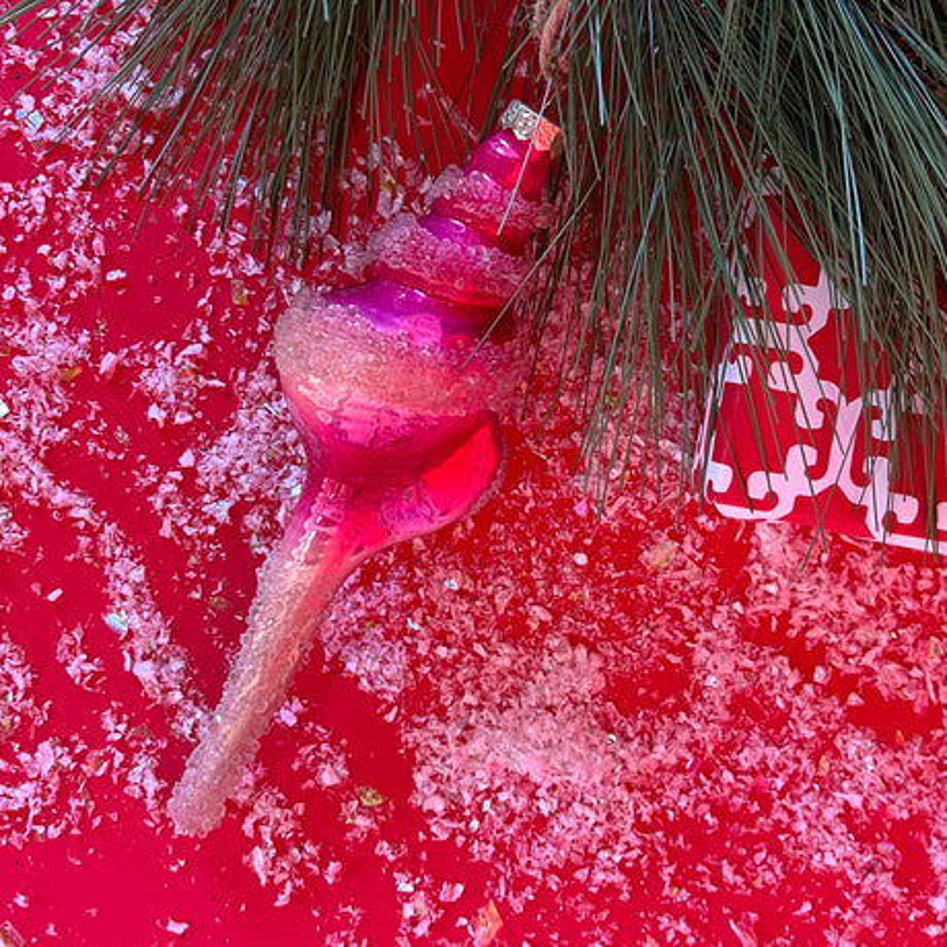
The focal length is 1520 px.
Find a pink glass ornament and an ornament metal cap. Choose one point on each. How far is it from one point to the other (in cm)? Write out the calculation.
Pink glass ornament: at (386, 425), depth ≈ 28.6 cm
Ornament metal cap: at (532, 128), depth ≈ 27.0 cm
Difference across the image ≈ 5.9 cm
Depth difference = 28.6 − 27.0 = 1.6 cm
Straight-line distance = √(difference across the image² + depth difference²) = √(5.9² + 1.6²) = 6.1 cm
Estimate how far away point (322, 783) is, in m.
0.326
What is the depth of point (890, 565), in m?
0.331
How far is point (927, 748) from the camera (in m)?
0.330
